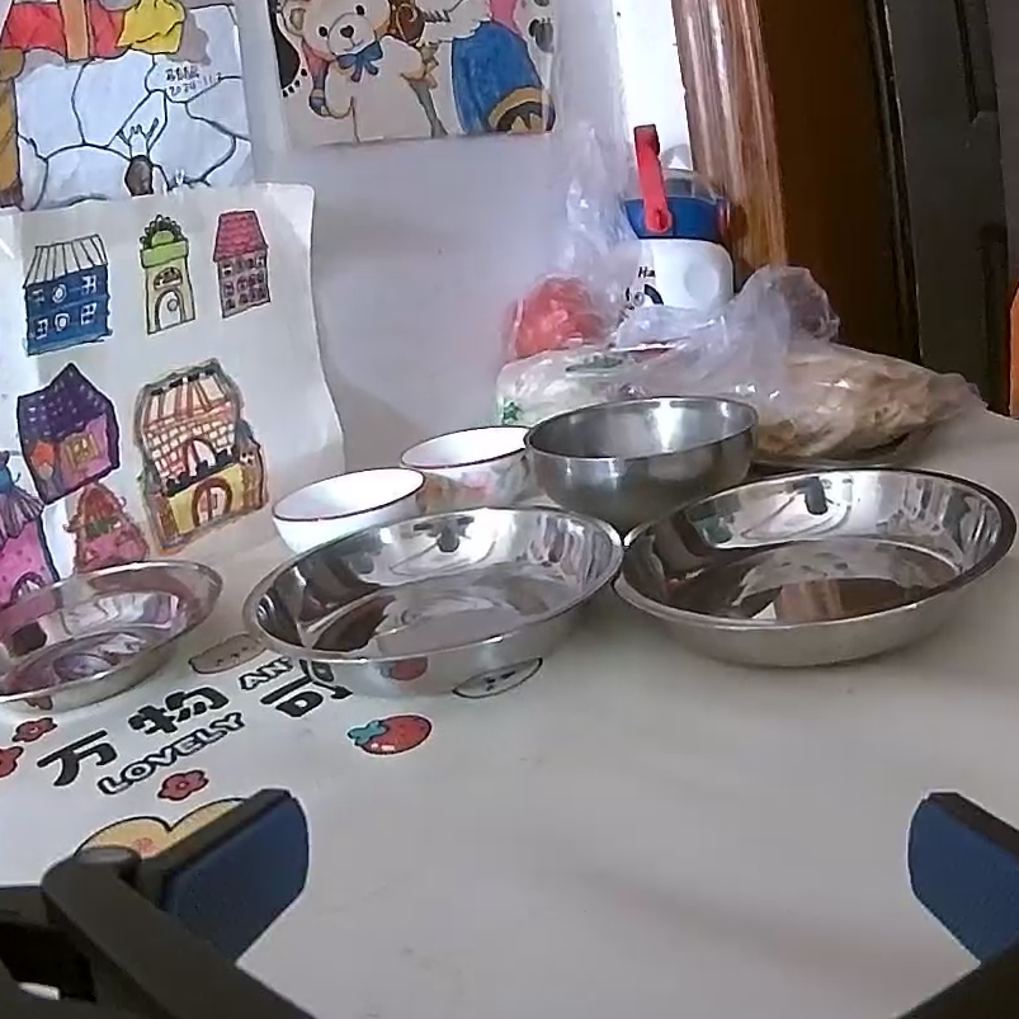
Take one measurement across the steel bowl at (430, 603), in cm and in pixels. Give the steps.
Real size ≈ 14.9 cm
Edges: (265, 639), (617, 565)
Apparent size = √((617 − 265)² + (639 − 565)²) = 360 px
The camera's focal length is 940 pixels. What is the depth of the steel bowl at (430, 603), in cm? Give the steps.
Depth = focal length × real size / apparent size = 940 × 14.9 / 360 = 38.9 cm
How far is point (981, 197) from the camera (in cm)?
84.9
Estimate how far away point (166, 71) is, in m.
0.46
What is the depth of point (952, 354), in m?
0.92
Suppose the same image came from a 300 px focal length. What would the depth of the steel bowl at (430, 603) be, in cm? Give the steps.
Depth = focal length × real size / apparent size = 300 × 14.9 / 360 = 12.4 cm
